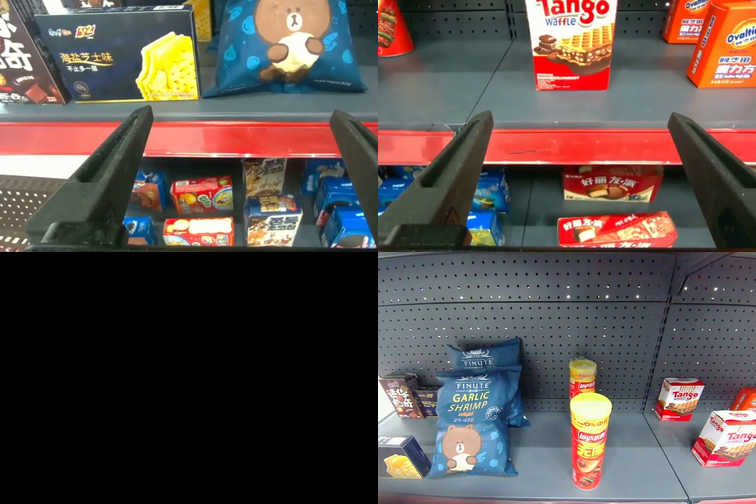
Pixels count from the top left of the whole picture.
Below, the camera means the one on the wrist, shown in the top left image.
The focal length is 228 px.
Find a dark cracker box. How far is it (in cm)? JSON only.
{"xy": [118, 56], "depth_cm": 26.8}
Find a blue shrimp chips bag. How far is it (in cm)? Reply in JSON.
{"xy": [290, 45], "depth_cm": 25.8}
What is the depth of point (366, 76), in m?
0.34
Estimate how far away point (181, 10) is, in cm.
23.5
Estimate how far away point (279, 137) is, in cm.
27.2
